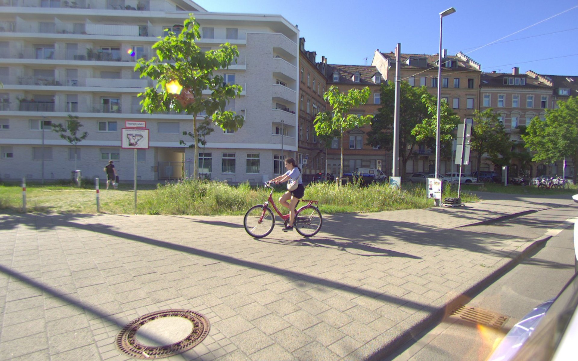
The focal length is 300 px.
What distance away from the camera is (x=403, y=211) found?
35.5 ft

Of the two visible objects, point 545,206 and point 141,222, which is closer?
point 141,222

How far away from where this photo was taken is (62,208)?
8.96m

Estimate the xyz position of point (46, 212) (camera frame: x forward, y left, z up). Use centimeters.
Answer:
(815, 651, -94)

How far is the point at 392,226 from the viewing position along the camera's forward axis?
25.9ft

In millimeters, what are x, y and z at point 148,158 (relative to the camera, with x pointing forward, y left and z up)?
(34234, 15668, 2100)

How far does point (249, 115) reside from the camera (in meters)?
34.0

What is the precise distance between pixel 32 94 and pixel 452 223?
4305 centimetres

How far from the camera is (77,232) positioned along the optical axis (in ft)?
19.5

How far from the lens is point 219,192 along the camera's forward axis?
1001 cm

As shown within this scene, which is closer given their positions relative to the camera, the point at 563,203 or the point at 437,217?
the point at 437,217

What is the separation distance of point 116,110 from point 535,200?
1499 inches

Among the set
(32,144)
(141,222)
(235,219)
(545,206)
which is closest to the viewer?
(141,222)

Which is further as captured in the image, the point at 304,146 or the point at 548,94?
the point at 548,94

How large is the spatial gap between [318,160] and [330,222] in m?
39.1

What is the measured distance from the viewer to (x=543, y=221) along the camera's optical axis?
1031 centimetres

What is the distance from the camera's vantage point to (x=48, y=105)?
32.8 m

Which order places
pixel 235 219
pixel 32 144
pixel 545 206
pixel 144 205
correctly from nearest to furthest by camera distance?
pixel 235 219, pixel 144 205, pixel 545 206, pixel 32 144

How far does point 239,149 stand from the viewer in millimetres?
34521

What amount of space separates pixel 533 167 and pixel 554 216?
171 feet

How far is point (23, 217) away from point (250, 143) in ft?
88.8

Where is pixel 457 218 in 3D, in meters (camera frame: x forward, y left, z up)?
(10.02, -5.76, -1.33)

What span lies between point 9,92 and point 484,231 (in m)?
45.1
